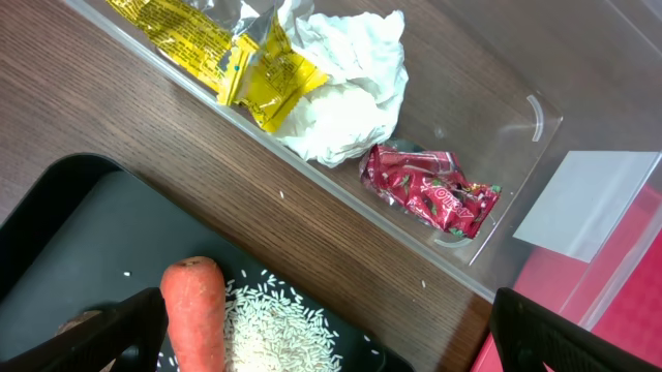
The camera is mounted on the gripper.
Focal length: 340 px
(1) does pixel column 100, row 76 exceed 30 cm in distance from the camera
Yes or no?
Solution: No.
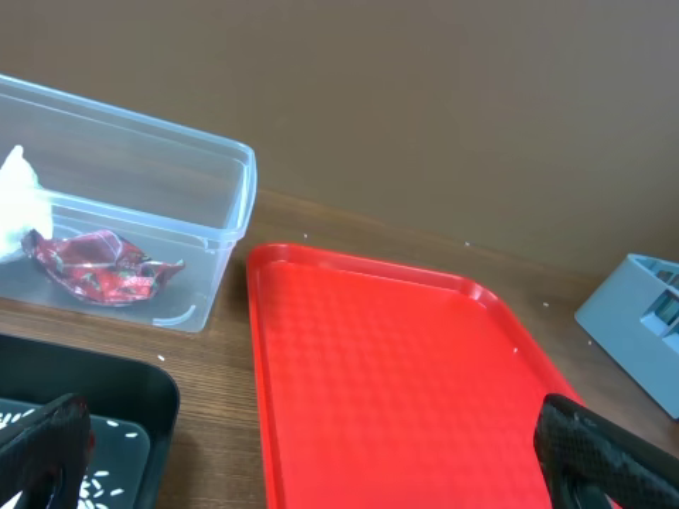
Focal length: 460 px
(2) does pixel column 542, row 129 exceed 40 cm in distance from the camera
Yes or no?
Solution: Yes.
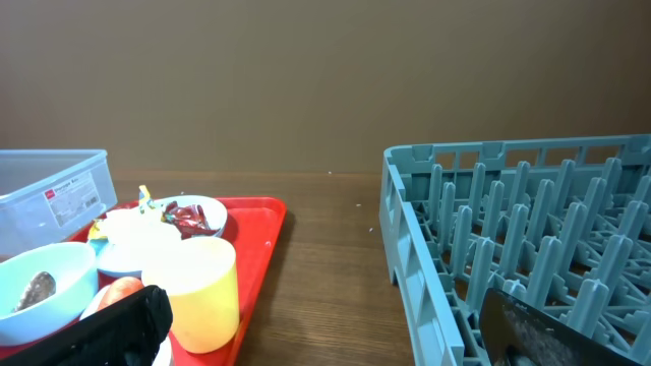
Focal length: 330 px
(3) does pixel column 199, row 124 exceed 42 cm in distance from the camera
Yes or no?
Solution: Yes.
